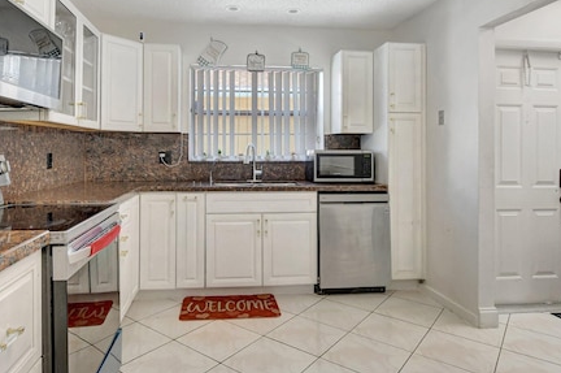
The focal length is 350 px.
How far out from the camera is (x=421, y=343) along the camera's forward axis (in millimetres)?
2468

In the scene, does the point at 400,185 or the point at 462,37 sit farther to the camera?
the point at 400,185

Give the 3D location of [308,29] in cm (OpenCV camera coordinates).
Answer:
(28, -166, 358)

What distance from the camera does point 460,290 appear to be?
2.89 metres

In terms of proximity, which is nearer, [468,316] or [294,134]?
[468,316]

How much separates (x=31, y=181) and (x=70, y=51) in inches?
36.8

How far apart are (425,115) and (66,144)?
10.4 ft

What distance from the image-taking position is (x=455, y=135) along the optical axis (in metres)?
2.86

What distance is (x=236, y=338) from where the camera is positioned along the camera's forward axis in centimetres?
243

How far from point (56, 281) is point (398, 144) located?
2.81 metres

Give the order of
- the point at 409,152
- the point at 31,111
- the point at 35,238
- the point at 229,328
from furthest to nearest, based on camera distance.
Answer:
the point at 409,152 > the point at 229,328 > the point at 31,111 > the point at 35,238

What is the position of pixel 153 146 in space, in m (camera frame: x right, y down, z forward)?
(-1.28, -0.41, 3.43)

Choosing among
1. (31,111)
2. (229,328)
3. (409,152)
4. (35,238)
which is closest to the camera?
(35,238)

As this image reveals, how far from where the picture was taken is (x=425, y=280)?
3.36 meters

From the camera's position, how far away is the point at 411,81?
3191 mm

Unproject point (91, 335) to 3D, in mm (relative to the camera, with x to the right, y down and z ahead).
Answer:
(-788, 611, 1476)

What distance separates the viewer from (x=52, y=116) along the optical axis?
6.39 ft

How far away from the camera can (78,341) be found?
1.34m

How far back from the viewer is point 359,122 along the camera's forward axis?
136 inches

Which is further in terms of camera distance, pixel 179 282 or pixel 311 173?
pixel 311 173

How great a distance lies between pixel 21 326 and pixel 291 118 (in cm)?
302

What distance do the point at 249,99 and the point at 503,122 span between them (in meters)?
2.23

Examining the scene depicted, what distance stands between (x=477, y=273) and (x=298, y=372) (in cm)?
150
